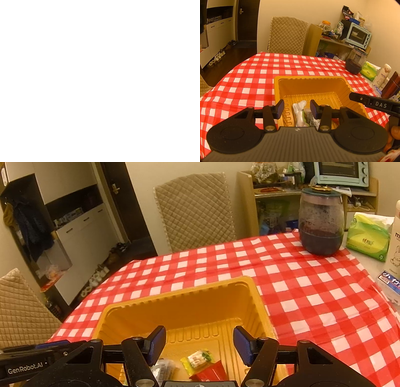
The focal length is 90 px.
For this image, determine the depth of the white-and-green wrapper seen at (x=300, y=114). 9.5 inches
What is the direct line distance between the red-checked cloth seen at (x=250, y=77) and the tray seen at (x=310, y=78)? 9.5 inches
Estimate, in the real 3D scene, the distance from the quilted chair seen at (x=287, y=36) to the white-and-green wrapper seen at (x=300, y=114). 38.6 inches
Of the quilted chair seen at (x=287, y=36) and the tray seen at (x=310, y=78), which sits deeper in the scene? the quilted chair
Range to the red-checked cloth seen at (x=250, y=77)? 13.8 inches
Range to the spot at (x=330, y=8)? 39.2 inches
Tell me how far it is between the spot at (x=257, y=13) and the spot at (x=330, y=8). 84.8 inches
